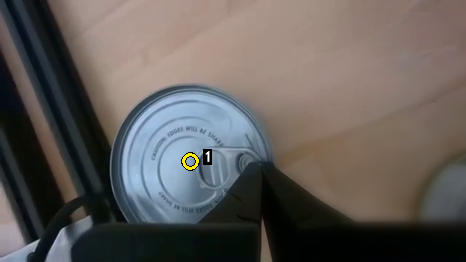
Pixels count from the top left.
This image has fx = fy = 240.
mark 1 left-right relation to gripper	Left
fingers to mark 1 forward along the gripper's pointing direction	0.9 in
